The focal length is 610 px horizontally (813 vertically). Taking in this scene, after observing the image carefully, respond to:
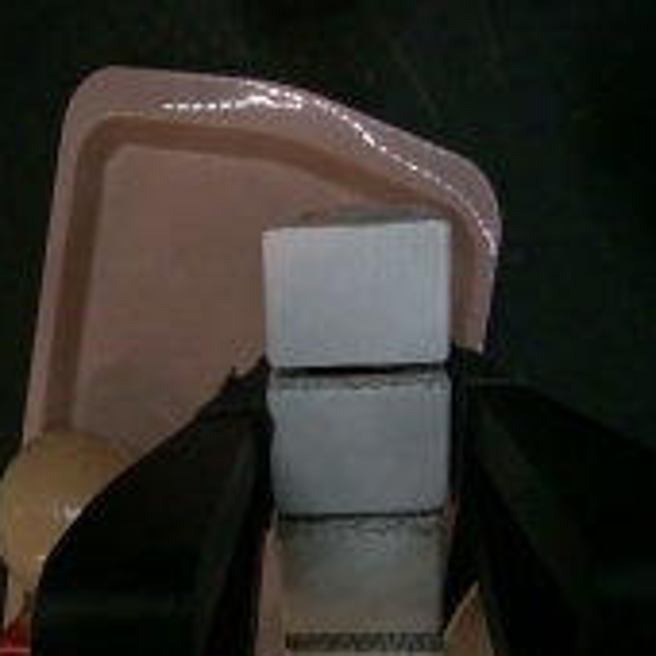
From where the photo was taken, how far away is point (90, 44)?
0.209 meters

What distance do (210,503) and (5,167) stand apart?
173 millimetres

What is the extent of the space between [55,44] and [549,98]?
171 mm

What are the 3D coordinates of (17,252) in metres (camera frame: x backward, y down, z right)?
(-0.214, -0.020, -0.111)

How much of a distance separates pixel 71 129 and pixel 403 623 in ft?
0.505

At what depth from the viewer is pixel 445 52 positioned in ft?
0.662

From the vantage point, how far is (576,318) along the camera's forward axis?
0.203 meters

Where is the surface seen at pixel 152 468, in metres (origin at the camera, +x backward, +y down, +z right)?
(-0.094, 0.016, -0.027)

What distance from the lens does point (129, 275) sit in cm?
21.0

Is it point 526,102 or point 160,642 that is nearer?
point 160,642

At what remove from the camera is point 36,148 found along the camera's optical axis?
212 millimetres

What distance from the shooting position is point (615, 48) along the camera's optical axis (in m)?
0.198

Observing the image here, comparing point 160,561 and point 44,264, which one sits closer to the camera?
point 160,561

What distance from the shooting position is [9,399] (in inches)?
8.54

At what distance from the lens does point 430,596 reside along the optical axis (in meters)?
0.116

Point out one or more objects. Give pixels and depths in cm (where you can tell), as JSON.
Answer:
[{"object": "pink tray", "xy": [179, 164], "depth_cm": 20.6}, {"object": "white box", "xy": [368, 530], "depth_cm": 11.5}, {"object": "white sushi roll", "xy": [360, 449]}]

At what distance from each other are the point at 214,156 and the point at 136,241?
1.37 inches

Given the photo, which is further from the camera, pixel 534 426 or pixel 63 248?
pixel 63 248
